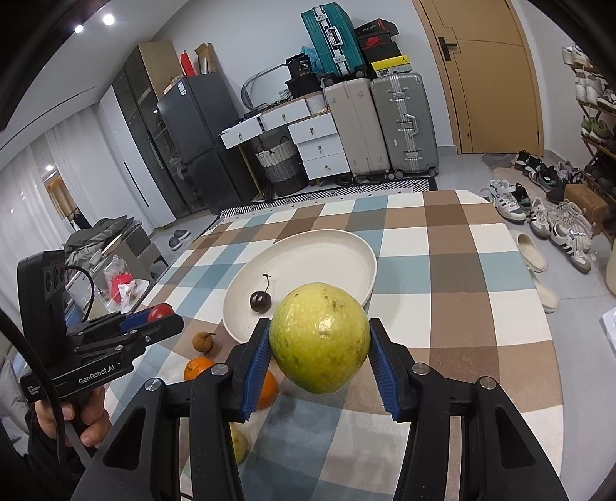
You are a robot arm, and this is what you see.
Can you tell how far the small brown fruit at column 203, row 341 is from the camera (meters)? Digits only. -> 0.277
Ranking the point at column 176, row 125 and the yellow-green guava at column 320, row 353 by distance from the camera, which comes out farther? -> point at column 176, row 125
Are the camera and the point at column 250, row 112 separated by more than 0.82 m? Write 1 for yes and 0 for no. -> 1
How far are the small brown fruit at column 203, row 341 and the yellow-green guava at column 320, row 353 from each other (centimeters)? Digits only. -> 24.8
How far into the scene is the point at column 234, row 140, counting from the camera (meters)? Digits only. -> 1.803
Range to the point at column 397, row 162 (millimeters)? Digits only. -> 1592
